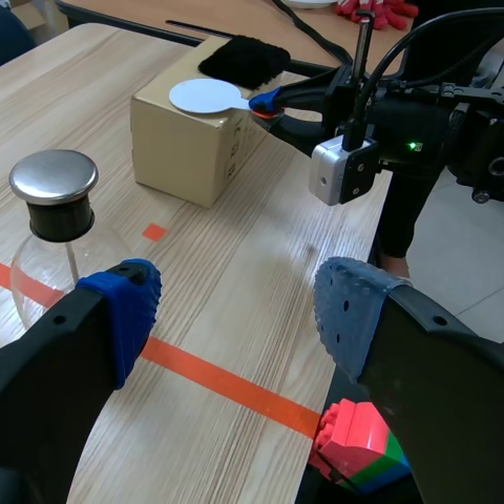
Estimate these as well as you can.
### What is the Euclidean distance between the box near (186, 154) and the flask near (69, 247)? Round it. Reply in plain English.
Straight-line distance, the box near (186, 154) to the flask near (69, 247): 8 in.

### the pink-red plastic block near (352, 438) broader than 1.1 in
Answer yes or no.
Yes.

### Next: the pink-red plastic block near (352, 438) or the box near (186, 154), which is closer to the camera? Answer in a sentence.
Looking at the pink-red plastic block near (352, 438) and the box near (186, 154), what sits nearer the lens is the pink-red plastic block.

### Estimate the distance from the camera to the flask. Round it. Answer in a sentence.
From where the picture was taken, the flask is about 10 in away.

